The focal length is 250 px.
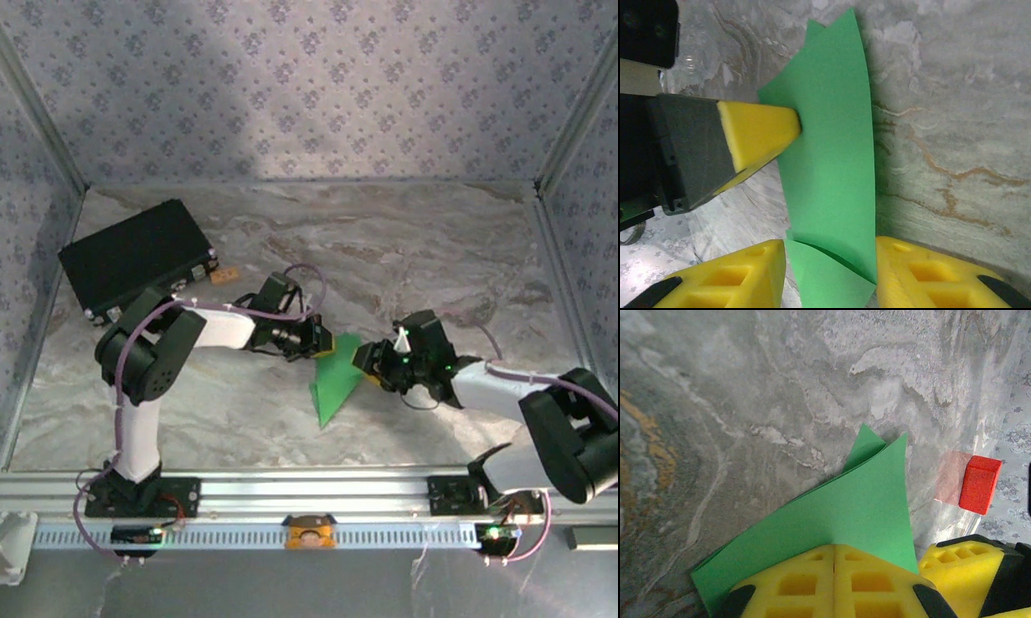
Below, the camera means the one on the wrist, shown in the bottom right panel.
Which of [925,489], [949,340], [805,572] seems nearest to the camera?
[805,572]

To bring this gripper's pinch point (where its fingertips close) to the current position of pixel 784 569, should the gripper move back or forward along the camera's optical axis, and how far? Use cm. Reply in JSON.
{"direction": "back", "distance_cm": 2.1}

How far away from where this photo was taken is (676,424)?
0.045m

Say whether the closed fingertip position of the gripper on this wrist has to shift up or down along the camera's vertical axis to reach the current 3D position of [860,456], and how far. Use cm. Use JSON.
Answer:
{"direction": "up", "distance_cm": 3.8}

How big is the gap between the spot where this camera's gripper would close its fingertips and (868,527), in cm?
2.5

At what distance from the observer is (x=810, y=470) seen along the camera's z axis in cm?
7.6

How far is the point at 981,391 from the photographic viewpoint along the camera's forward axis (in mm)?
240

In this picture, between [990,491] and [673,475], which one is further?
[990,491]

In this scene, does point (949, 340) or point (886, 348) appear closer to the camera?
point (886, 348)

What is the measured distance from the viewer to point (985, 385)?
24.3cm

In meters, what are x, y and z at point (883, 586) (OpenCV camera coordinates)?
(0.015, 0.034, 0.070)

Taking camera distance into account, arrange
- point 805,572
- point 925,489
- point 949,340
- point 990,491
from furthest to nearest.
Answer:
point 990,491
point 925,489
point 949,340
point 805,572

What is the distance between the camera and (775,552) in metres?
0.072

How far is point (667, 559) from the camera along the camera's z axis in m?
0.050

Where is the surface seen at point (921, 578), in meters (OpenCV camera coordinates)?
(0.024, 0.030, 0.066)

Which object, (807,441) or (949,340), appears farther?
(949,340)

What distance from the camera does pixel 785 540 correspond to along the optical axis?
74mm

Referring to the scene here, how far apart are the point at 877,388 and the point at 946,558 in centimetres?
12.4

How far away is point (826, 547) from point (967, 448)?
9.04 inches

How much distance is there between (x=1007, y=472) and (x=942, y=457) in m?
0.479

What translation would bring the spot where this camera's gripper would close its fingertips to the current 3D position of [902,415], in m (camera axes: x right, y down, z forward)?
(0.033, -0.058, 0.024)

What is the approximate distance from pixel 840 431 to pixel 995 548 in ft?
0.475

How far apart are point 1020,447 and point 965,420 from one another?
1.381ft

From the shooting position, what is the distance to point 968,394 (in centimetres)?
20.3

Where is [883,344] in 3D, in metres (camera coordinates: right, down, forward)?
(0.020, -0.043, 0.089)

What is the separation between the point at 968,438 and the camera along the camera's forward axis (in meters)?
0.250

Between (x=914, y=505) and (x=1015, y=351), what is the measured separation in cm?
32.1
